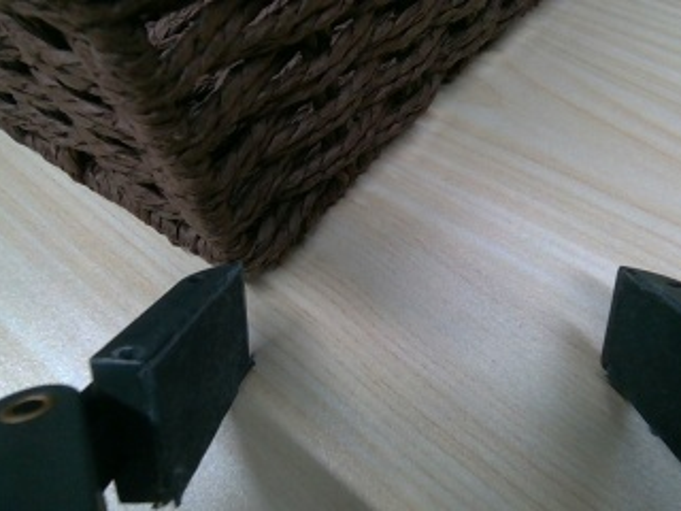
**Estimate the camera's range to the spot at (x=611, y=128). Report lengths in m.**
Somewhere near 0.127 meters.

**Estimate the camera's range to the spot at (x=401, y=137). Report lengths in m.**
Somewhere near 0.131 meters.

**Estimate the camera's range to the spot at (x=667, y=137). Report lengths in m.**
Somewhere near 0.124 meters.

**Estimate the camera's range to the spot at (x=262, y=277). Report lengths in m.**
Somewhere near 0.112 meters.

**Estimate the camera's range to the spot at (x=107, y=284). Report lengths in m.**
Somewhere near 0.114 meters.

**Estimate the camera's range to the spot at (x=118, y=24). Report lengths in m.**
Somewhere near 0.066 meters.

